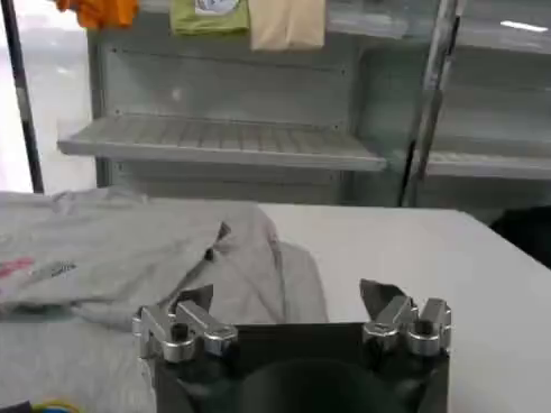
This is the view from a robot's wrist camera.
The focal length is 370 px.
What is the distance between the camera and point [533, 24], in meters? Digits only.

1.4

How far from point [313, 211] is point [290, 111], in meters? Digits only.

0.9

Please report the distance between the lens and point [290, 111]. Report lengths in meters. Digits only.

1.4

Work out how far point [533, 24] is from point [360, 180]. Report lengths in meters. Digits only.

0.9

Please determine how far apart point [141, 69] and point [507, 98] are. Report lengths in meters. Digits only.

1.4

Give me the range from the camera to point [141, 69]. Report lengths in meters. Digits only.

1.3

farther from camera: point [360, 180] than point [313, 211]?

Yes

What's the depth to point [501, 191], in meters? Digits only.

1.5

